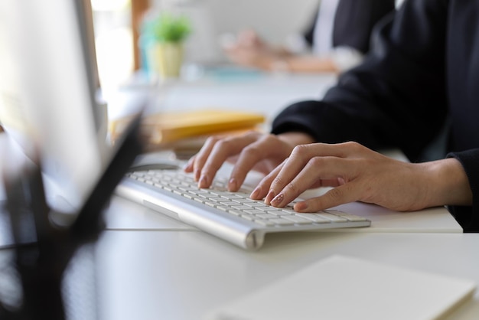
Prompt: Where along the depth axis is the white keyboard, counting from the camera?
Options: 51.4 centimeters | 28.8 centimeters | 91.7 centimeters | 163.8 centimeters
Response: 91.7 centimeters

